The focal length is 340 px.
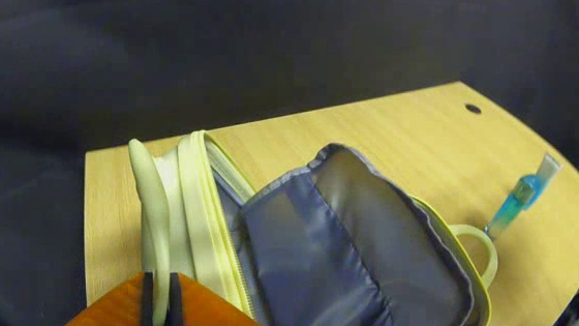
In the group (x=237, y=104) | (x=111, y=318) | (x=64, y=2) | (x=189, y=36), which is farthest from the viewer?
(x=237, y=104)

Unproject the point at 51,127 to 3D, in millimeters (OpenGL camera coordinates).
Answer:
(-413, 67, -467)

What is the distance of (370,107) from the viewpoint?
794mm

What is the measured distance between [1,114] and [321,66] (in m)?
0.627

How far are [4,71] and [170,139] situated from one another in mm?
352

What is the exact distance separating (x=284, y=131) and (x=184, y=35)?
0.968ft

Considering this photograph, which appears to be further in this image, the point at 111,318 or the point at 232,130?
the point at 232,130

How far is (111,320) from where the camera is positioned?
0.090m

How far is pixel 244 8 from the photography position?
0.488 meters

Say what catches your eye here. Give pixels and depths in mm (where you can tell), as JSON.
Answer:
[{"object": "raised suitcase lid", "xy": [362, 261]}, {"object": "light wood-grain tabletop", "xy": [430, 129], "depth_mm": 742}, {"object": "slim blue tube", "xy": [518, 197]}]

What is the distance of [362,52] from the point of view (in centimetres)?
69.2

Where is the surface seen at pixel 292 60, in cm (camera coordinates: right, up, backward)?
(1.5, 22.1, -62.1)

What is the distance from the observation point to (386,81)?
809mm

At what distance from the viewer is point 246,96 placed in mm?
637

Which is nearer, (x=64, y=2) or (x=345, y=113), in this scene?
(x=64, y=2)

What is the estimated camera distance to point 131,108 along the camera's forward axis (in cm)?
53.1

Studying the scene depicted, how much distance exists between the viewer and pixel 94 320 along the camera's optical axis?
0.087 metres

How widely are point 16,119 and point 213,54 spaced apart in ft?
1.237
